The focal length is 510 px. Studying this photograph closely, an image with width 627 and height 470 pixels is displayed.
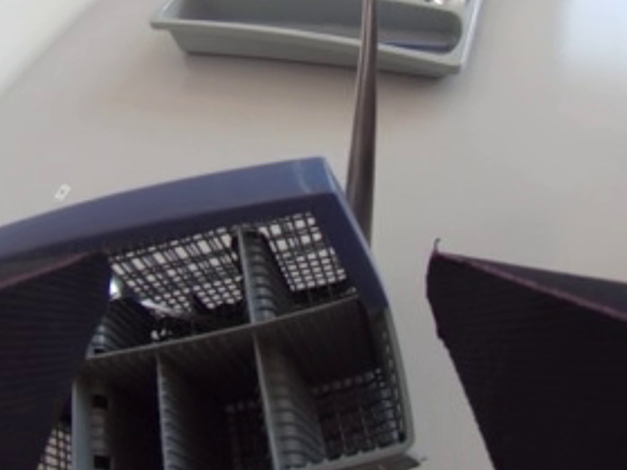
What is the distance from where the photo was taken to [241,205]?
0.151 meters

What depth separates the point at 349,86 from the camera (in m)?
0.483

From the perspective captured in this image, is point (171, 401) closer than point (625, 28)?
Yes

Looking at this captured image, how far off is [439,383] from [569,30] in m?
0.390

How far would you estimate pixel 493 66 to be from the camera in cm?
45.9

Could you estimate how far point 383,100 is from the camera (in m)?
0.463

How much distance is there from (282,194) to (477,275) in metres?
0.077

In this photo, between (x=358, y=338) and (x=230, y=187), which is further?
(x=358, y=338)

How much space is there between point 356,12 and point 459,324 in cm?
48.2

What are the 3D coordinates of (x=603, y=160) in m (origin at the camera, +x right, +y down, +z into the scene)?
(0.243, -0.050, 0.373)

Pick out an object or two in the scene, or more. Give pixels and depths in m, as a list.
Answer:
- basket [221, 419]: 0.304 m

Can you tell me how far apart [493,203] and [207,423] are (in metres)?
0.257

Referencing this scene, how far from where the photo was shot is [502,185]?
0.385 metres

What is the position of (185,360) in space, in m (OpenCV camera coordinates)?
(-0.064, 0.067, 0.253)

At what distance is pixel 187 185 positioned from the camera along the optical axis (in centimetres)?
15.7

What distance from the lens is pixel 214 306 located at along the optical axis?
0.320m

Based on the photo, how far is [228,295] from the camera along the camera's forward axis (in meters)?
0.317

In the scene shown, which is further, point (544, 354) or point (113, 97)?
point (113, 97)
